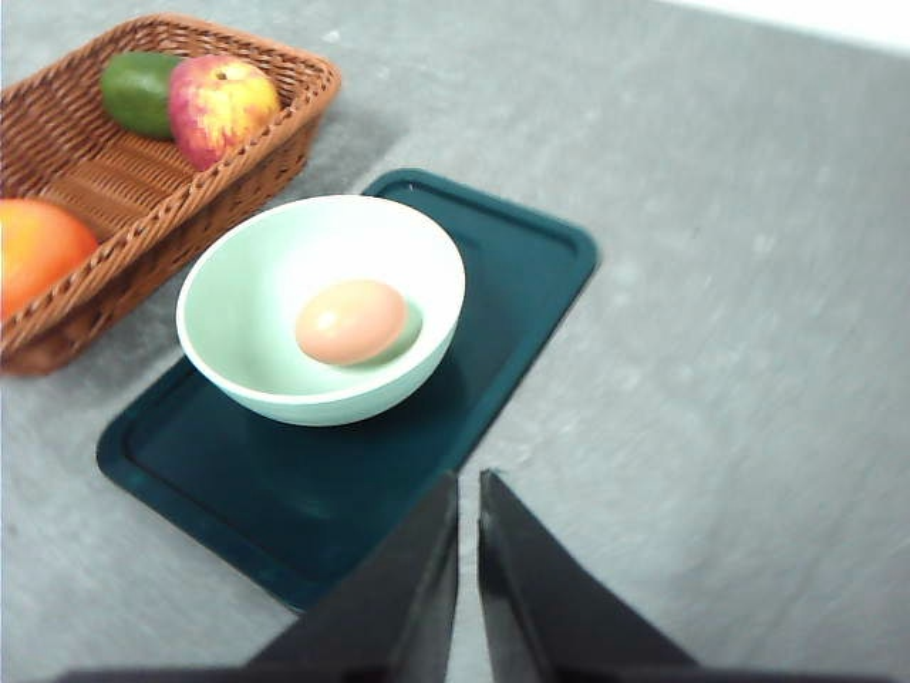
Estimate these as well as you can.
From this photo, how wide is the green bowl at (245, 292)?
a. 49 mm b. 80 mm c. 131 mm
c.
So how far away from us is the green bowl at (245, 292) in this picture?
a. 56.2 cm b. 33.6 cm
b.
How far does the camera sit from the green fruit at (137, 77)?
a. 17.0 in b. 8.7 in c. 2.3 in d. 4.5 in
a.
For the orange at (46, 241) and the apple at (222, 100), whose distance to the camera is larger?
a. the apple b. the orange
a.
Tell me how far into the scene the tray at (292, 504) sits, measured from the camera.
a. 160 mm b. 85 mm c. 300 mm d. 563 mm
c.
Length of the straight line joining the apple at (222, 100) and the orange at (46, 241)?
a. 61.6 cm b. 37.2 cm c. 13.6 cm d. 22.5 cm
c.
